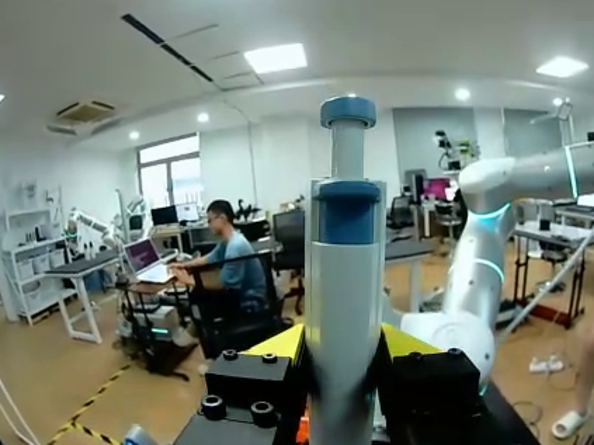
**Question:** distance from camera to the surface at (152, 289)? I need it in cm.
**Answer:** The depth is 173.0 cm.

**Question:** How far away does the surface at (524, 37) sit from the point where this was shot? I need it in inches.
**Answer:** Somewhere near 75.6 in.

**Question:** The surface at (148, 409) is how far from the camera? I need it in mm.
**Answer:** The depth is 1491 mm.

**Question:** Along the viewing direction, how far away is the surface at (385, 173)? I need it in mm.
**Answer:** About 5148 mm from the camera.

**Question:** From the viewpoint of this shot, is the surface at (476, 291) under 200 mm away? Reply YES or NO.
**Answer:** NO

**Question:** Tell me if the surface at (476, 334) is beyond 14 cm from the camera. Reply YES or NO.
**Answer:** YES

